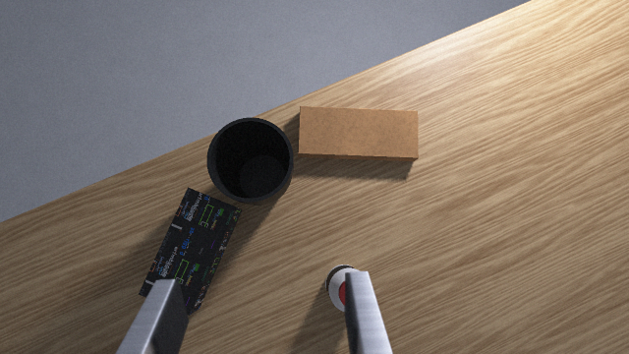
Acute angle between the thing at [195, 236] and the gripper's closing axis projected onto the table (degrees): 66°
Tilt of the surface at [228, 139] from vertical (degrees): 2°
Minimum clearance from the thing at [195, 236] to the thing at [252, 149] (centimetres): 1 centimetre
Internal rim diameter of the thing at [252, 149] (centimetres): 8 centimetres
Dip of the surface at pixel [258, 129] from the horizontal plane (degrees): 88°
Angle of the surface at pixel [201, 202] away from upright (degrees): 90°
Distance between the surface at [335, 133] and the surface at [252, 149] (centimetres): 11 centimetres
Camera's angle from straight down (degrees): 9°
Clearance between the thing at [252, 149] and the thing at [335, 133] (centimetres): 2 centimetres
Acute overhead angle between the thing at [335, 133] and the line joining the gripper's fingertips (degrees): 4°
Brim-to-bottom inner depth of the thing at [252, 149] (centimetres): 12 centimetres
